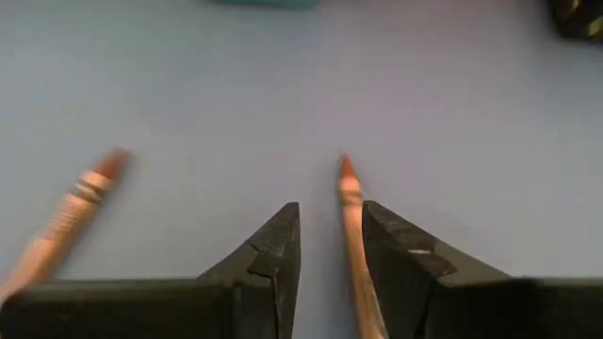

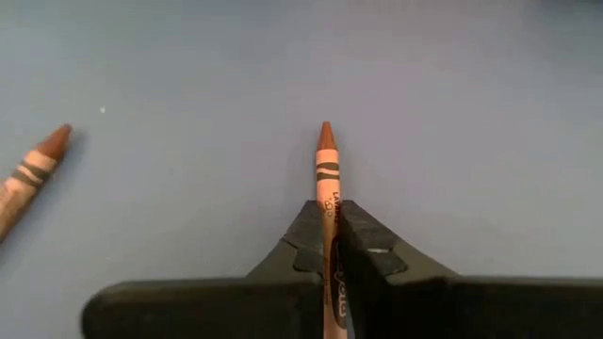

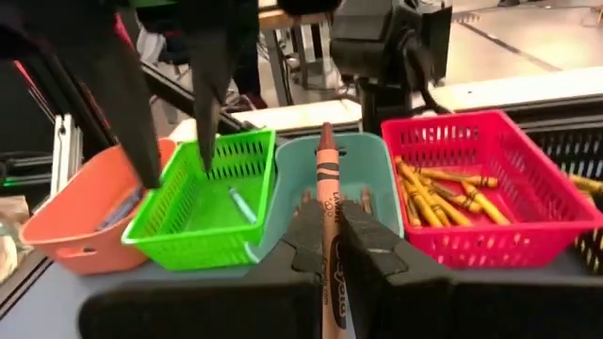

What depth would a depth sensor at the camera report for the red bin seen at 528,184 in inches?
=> About 9.5 inches.
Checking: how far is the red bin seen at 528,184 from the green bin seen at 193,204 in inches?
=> About 12.3 inches.
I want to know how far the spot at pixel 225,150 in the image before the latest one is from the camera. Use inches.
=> About 4.6 inches.
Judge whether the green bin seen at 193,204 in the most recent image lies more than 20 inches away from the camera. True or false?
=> False.
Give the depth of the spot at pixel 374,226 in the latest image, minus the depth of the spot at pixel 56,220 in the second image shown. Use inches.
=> -0.8 inches.
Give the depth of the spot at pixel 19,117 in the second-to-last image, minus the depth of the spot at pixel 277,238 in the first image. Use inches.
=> 1.6 inches.
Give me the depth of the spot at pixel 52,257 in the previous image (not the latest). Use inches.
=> About 4.0 inches.
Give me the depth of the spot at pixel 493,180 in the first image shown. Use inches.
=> About 5.7 inches.
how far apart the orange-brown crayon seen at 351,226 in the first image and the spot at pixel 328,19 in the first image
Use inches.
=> About 4.7 inches.
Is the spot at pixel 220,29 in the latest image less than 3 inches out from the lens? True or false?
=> False.
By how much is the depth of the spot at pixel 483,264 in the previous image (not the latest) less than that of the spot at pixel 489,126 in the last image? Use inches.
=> 7.5 inches.
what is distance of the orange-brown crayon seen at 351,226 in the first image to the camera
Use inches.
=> About 5.0 inches.
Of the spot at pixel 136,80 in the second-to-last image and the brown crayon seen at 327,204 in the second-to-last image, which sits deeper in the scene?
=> The spot at pixel 136,80 in the second-to-last image.
